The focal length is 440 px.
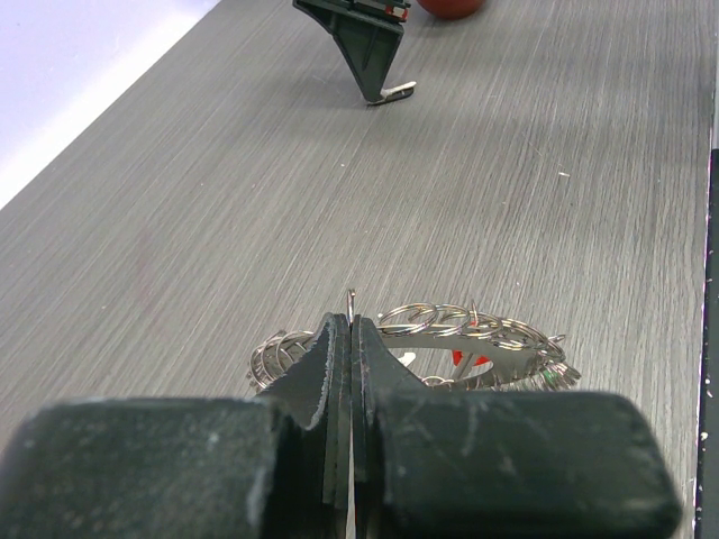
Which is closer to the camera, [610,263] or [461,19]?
[610,263]

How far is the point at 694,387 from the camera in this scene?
0.237 metres

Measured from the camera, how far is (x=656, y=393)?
0.240 meters

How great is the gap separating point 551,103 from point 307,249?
0.846ft

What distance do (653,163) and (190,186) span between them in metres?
0.419

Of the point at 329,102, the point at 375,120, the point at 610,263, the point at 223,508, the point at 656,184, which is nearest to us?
the point at 223,508

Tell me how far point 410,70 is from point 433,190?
0.192m

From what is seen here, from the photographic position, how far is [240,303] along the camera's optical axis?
1.146ft

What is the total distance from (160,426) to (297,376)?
6.1cm

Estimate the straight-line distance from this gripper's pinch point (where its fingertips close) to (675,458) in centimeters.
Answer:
19.4

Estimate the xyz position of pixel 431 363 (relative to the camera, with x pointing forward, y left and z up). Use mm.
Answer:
(282, -46, -58)

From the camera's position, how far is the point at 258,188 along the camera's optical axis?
0.429 metres

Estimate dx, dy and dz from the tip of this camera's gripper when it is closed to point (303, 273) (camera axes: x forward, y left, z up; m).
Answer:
(0.202, 0.042, 0.017)

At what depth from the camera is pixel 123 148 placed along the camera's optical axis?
53.7cm

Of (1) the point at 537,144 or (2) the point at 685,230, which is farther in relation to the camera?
(1) the point at 537,144

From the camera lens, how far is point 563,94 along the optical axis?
401 millimetres

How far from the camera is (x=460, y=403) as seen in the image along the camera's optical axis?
34 mm

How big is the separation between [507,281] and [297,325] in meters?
0.153

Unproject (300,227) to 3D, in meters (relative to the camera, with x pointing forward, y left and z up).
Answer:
(0.383, 0.052, 0.039)

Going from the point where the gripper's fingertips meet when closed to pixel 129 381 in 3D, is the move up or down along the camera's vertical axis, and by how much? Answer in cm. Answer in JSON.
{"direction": "down", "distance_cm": 6.5}

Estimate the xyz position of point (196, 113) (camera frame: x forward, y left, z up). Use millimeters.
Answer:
(544, 204, 196)

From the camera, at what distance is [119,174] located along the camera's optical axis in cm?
50.4

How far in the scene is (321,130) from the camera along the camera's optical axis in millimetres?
458

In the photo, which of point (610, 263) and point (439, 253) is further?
point (439, 253)

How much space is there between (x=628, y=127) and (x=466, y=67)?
0.177m

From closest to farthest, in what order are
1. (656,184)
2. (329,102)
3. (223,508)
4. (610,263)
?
(223,508) → (610,263) → (656,184) → (329,102)

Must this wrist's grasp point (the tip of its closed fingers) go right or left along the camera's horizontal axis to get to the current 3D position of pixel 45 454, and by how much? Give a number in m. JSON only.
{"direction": "left", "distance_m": 0.020}
